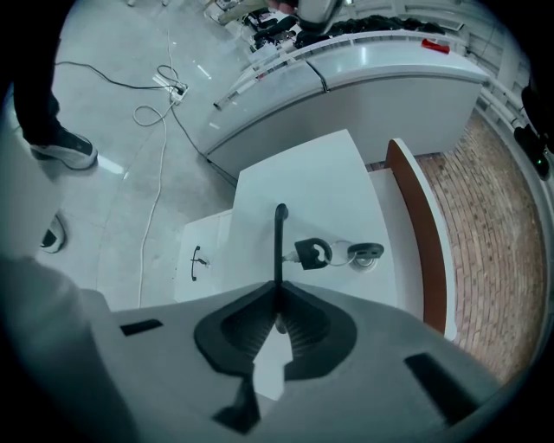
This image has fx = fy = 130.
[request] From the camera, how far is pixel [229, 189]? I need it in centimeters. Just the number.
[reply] 78.2
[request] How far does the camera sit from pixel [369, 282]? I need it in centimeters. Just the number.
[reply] 9.6
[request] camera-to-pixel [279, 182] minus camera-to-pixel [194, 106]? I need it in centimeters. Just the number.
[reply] -41.6
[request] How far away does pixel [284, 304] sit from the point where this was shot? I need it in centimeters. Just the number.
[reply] 9.5
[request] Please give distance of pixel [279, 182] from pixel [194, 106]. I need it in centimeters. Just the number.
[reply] 92.4
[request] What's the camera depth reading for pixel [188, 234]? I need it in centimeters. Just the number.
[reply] 46.8
